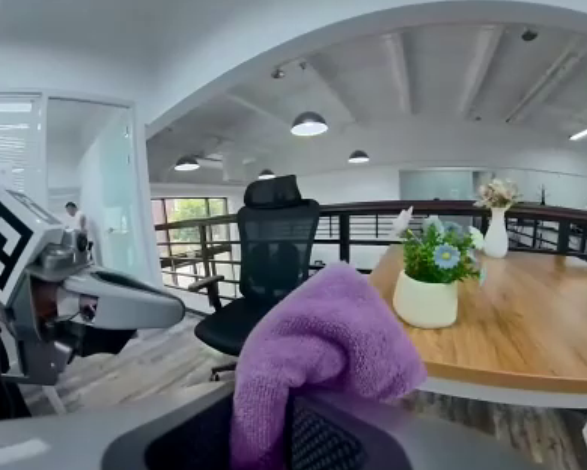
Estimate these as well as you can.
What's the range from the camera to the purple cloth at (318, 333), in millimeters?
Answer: 92 mm
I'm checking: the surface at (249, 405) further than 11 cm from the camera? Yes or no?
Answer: no
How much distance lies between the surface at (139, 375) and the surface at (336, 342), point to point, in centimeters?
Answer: 172.1 cm
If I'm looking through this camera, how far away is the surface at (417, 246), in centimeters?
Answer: 38.8 cm
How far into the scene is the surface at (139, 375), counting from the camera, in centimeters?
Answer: 113.1 cm
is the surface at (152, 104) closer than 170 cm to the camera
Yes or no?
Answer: no
